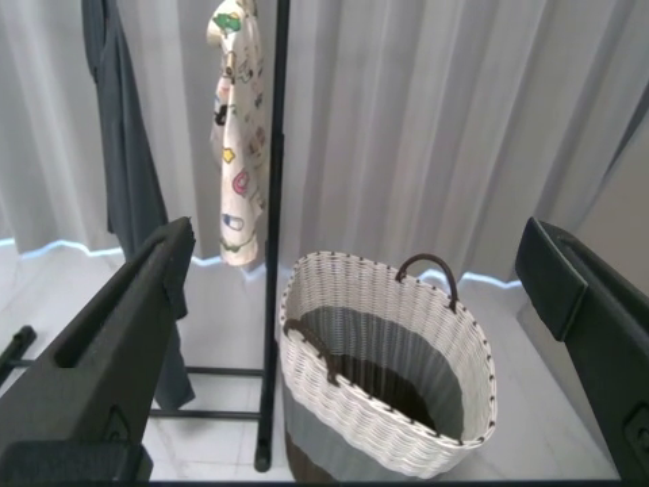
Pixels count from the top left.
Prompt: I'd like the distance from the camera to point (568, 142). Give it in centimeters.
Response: Approximately 144.7 cm.

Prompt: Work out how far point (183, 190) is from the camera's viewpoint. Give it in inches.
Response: Approximately 60.3 in.

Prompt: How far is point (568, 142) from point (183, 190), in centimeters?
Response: Approximately 132.2 cm.

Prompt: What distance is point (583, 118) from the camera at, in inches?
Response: Approximately 55.4 in.

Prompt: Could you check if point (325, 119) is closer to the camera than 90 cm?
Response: No.

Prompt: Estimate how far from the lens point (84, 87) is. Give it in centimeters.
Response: Approximately 130.9 cm.

